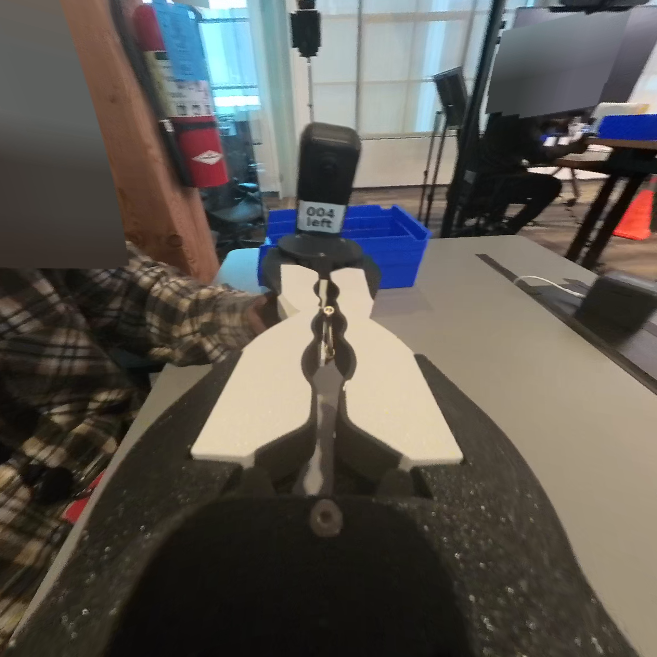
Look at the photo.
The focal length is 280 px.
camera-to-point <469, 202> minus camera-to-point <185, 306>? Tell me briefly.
Around 1723 millimetres deeper.
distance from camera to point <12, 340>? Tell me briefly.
Around 256 millimetres.
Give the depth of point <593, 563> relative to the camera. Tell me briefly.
Its depth is about 196 millimetres.
